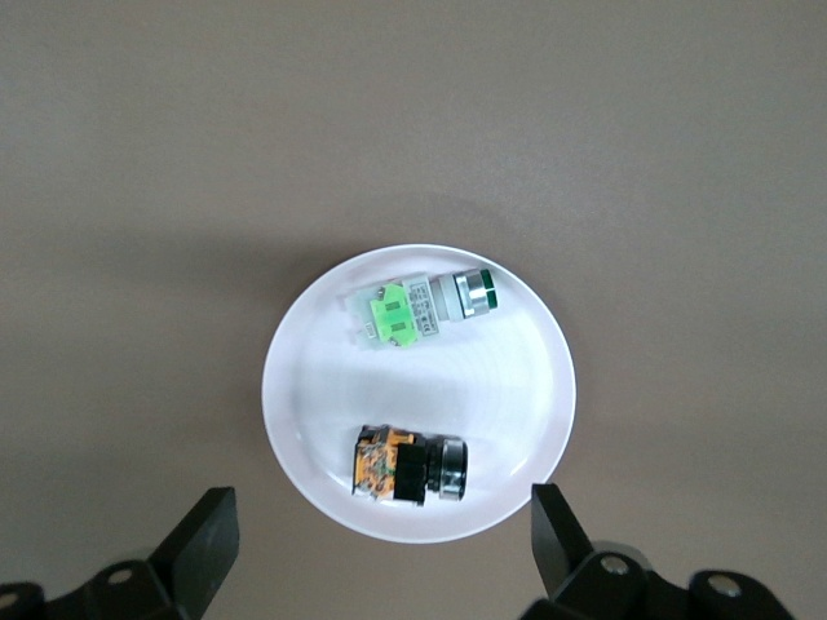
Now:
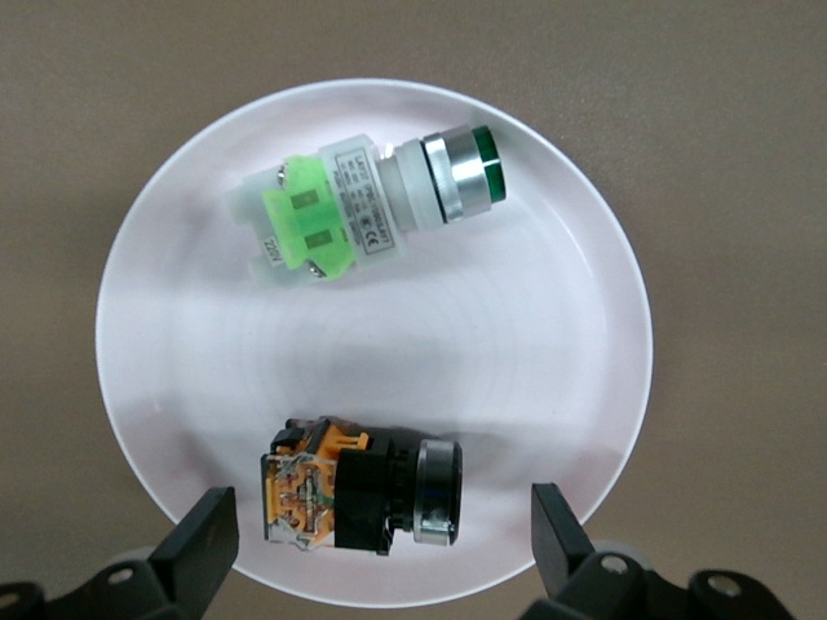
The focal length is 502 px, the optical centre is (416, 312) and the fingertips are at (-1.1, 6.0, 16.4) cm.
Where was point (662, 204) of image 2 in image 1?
[583, 310]
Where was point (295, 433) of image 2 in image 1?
[370, 433]
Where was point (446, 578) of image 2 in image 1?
[454, 523]
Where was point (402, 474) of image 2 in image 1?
[433, 458]
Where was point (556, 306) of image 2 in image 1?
[524, 365]
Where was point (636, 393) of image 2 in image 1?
[566, 416]
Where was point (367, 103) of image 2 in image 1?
[424, 252]
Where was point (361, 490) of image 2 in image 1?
[410, 466]
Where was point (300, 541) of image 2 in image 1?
[372, 496]
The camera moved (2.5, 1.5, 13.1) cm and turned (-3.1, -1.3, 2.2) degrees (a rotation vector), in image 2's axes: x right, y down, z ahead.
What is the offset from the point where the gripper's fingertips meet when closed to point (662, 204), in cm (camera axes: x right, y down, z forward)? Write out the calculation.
Same point in image 1: (583, 310)
Lens distortion: small
Corrected for the turn = (583, 310) rotated by (3.1, 1.3, -2.2) degrees = (595, 276)
Shift in y = 276 - 204 = 72 px
Pixels from centre = 276 - 312 = -36 px
Depth = (focal length · move down - pixels from centre · move ahead) / shift = (502 · 1.5 - (-36) · 13.1) / 72 = (753 - (-471.6)) / 72 = 1224.6 / 72 = 17.0 cm
Right of the camera = (x - centre x) · depth / focal length = (662 - 416) · 17.0 / 502 = 8.3 cm
Down from the camera = (y - centre y) · depth / focal length = (204 - 312) · 17.0 / 502 = -3.7 cm
From the fingertips = (right, down, depth) - fingertips = (8.3, -3.7, 17.0) - (-1.1, 6.0, 16.4) = (9.4, -9.7, 0.6) cm
Between the fingers? no
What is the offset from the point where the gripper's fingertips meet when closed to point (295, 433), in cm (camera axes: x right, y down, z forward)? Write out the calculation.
Same point in image 1: (370, 433)
Lens distortion: small
Corrected for the turn = (370, 433) rotated by (3.1, 1.3, -2.2) degrees = (386, 406)
Shift in x = 386 - 295 = 91 px
Pixels from centre = 386 - 416 = -30 px
Depth = (focal length · move right - pixels from centre · move ahead) / shift = (502 · 2.5 - (-30) · 13.1) / 91 = (1255 - (-393)) / 91 = 1648 / 91 = 18.1 cm
Right of the camera = (x - centre x) · depth / focal length = (295 - 416) · 18.1 / 502 = -4.4 cm
Down from the camera = (y - centre y) · depth / focal length = (433 - 312) · 18.1 / 502 = 4.4 cm
From the fingertips = (right, down, depth) - fingertips = (-4.4, 4.4, 18.1) - (-1.1, 6.0, 16.4) = (-3.3, -1.6, 1.7) cm
Between the fingers? no
